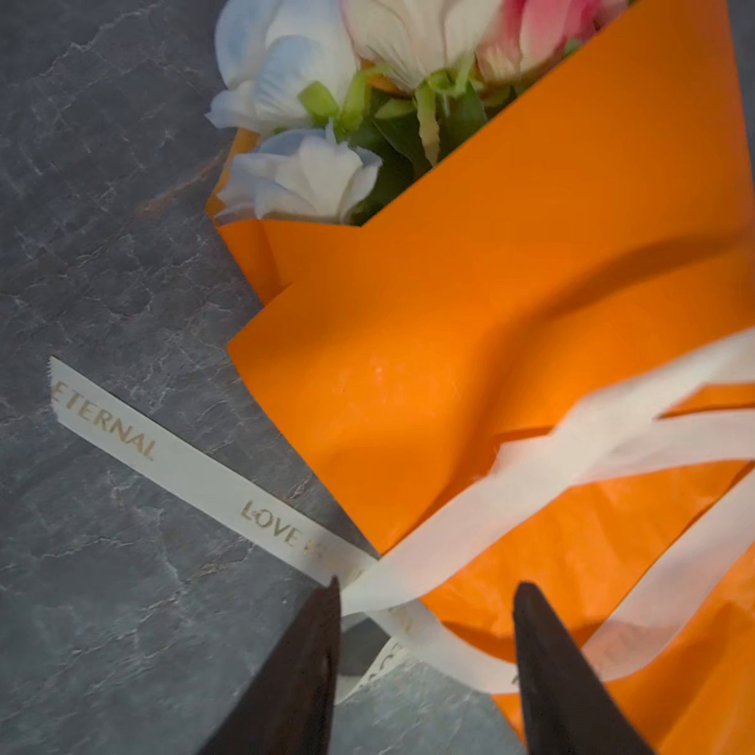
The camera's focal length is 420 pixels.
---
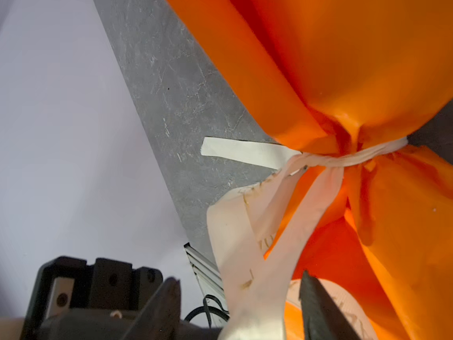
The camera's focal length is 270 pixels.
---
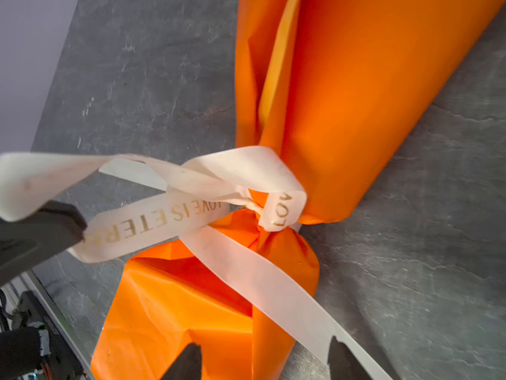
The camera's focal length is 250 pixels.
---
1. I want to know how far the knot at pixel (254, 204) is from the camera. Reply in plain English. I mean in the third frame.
Maybe 7.0 inches.
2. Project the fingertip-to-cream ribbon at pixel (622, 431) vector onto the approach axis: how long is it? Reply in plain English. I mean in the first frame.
3.3 inches or so.
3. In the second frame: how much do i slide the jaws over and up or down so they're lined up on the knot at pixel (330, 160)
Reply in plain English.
Move 1.7 inches right and 0.8 inches up.
